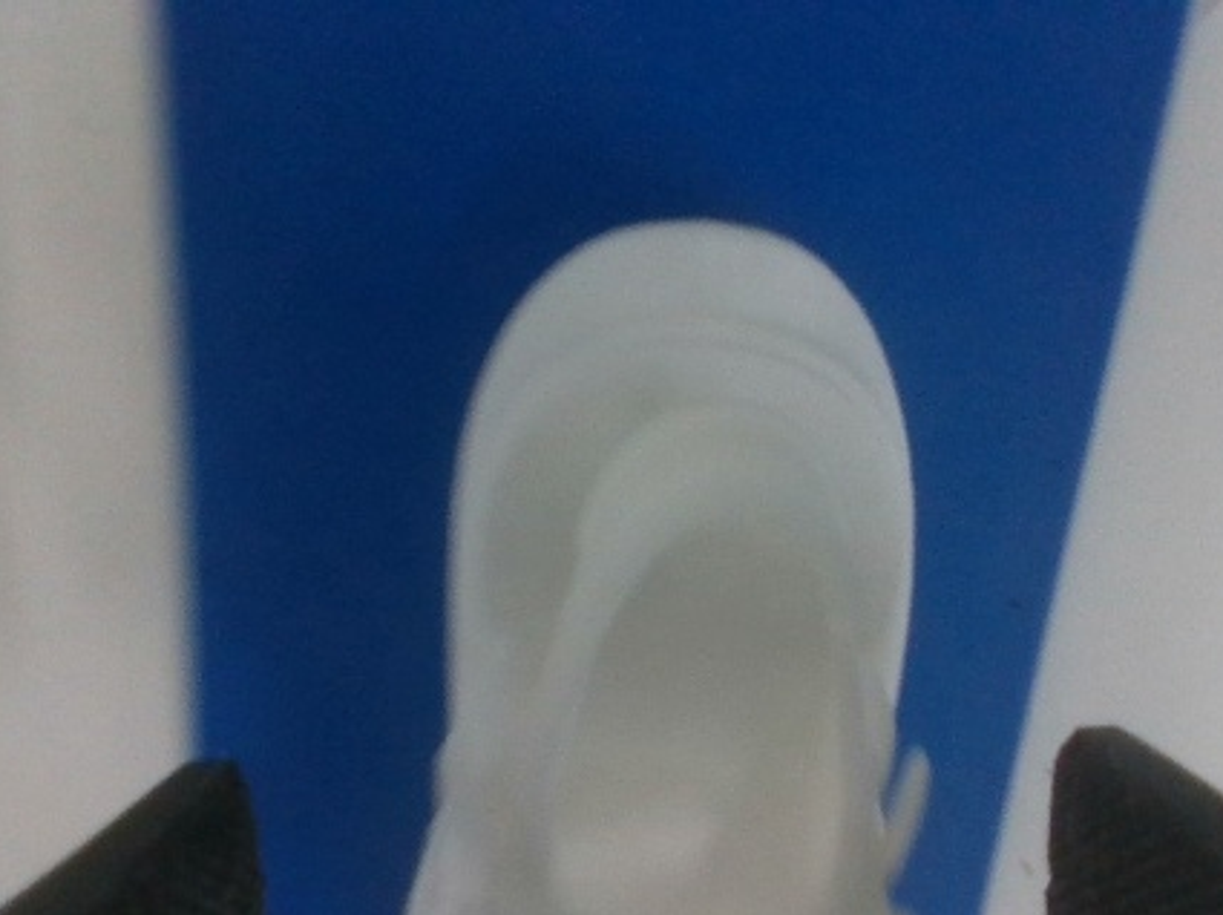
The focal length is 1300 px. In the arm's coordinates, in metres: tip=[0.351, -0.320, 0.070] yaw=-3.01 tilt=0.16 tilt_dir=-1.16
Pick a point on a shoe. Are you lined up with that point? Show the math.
Shoe: pixel (677, 663)
Going straight down, the gripper lands at: (675, 716)
Gap right in the picture ~ 0.000 m
Gap up in the picture ~ 0.007 m
Picture right, in the arm's axes = (cos(yaw), sin(yaw)) = (cos(-3.01), sin(-3.01)) = (-0.991, -0.131)
Picture up, in the arm's axes = (-sin(yaw), cos(yaw)) = (0.131, -0.991)
Move = gap right * picture right + gap up * picture up = 0.000 * (-0.991, -0.131) + 0.007 * (0.131, -0.991) = (0.001, -0.007) m
New position = tip + move = (0.351, -0.320) + (0.001, -0.007) = (0.352, -0.327) m
Distance to move = sqrt(0.001**2 + (-0.007)**2) = 0.007 m
Lined up (within 0.02 m)? 0.007 < 0.02, so yes
